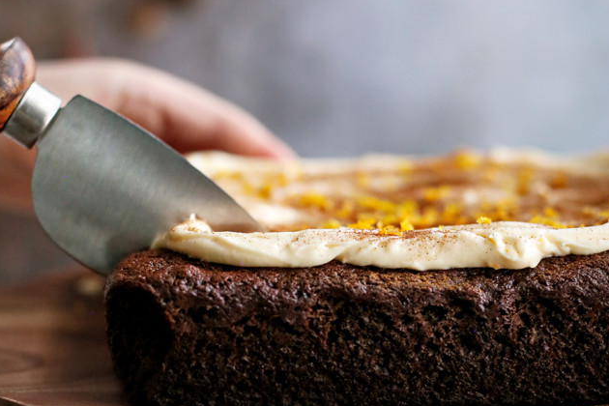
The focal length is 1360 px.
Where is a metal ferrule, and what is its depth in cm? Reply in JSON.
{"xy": [32, 115], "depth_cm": 44.7}
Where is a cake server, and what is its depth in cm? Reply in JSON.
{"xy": [83, 162], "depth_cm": 45.7}
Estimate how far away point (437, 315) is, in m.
0.430
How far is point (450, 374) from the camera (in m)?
0.429
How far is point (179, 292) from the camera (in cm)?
42.5
